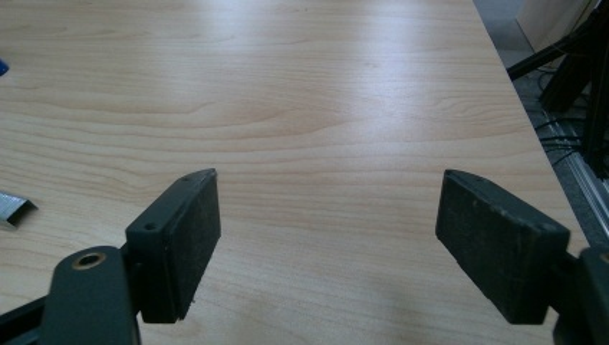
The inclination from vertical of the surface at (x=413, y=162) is 90 deg.
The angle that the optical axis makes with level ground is 48 deg.
